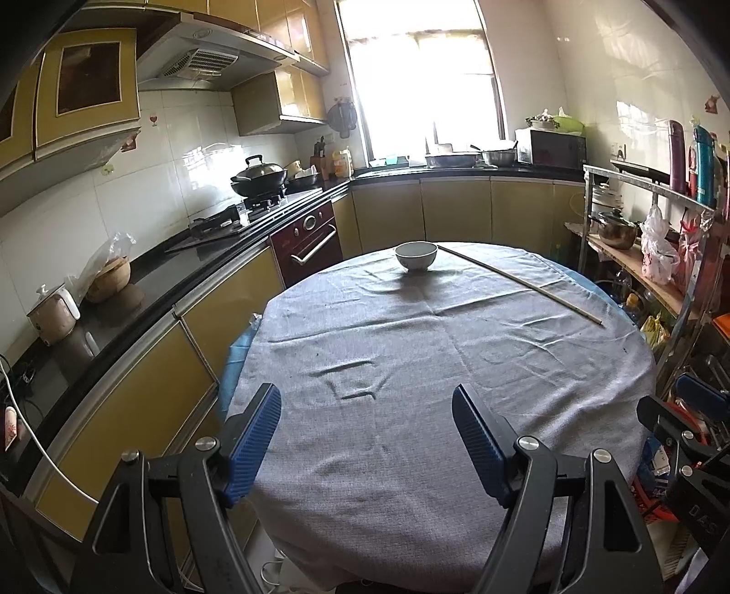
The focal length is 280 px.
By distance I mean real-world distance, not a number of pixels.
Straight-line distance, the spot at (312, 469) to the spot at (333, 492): 4.5 cm.
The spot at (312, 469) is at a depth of 31.2 cm.
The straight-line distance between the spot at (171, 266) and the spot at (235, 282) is 22.4 cm.
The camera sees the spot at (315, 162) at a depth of 193.0 cm.
